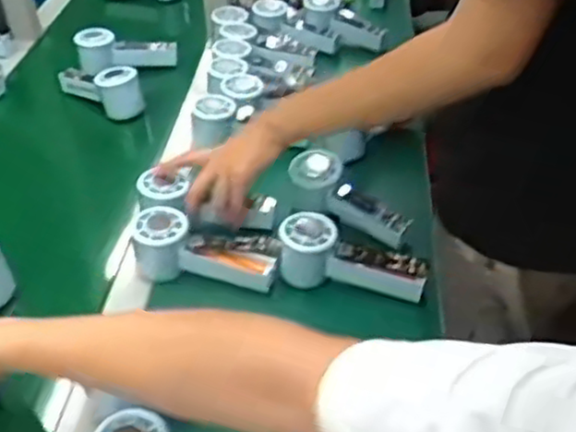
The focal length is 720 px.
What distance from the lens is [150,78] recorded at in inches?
44.71

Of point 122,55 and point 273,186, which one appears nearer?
point 273,186

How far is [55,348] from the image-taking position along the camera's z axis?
0.495 m

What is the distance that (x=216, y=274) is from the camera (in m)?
0.736

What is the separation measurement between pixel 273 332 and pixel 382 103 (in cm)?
29.0

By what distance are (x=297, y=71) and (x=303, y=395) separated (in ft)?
2.331

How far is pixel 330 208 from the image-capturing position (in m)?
0.804

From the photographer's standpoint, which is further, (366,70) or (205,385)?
(366,70)

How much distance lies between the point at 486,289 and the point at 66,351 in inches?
21.35

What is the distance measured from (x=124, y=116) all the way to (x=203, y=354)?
66.7 cm

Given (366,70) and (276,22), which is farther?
(276,22)

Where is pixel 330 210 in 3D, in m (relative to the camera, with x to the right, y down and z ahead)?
(0.047, -0.007, 0.805)

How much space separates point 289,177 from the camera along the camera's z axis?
81.2cm

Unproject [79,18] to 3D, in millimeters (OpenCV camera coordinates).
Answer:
(-417, -395, 1443)

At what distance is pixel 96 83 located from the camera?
1.026 meters

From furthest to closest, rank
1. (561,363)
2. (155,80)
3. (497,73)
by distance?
(155,80) > (497,73) > (561,363)

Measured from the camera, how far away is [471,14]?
55.2 cm

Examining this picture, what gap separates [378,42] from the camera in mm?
1154

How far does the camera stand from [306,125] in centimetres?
69.5

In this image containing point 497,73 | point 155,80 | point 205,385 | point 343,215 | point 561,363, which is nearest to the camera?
point 561,363

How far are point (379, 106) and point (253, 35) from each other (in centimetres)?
51.3

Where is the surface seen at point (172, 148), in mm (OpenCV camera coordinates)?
(-184, -108, 1138)

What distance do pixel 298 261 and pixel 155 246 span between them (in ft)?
0.477
